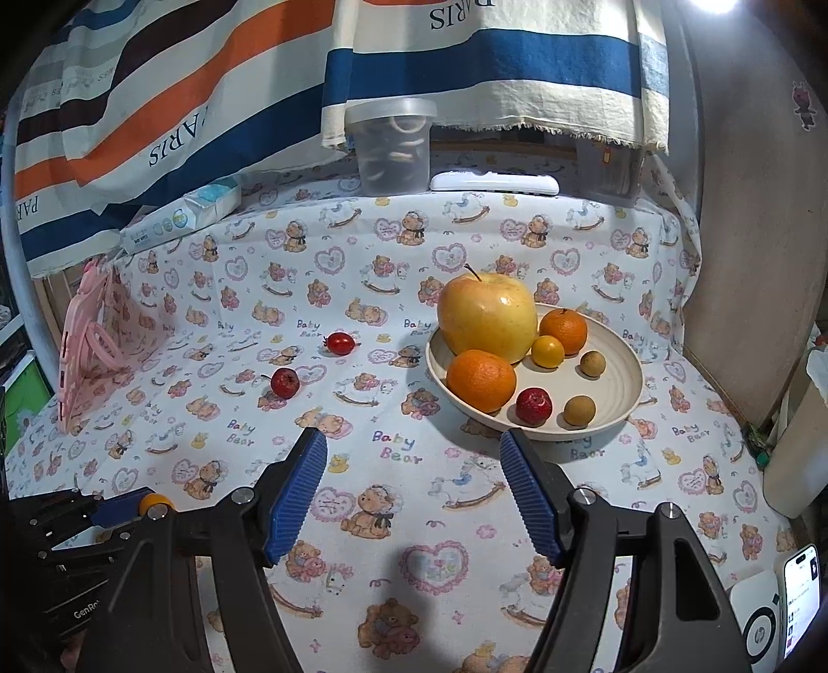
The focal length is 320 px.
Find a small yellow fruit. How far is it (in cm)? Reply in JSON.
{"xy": [547, 351], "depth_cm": 25.9}
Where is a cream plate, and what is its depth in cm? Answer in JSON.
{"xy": [620, 362], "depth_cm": 25.5}
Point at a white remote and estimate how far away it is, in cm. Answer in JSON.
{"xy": [493, 182], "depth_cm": 29.5}
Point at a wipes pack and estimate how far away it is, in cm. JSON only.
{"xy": [180, 219], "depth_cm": 30.5}
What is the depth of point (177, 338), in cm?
38.2
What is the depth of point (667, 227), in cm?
27.0
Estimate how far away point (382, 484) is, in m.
0.189
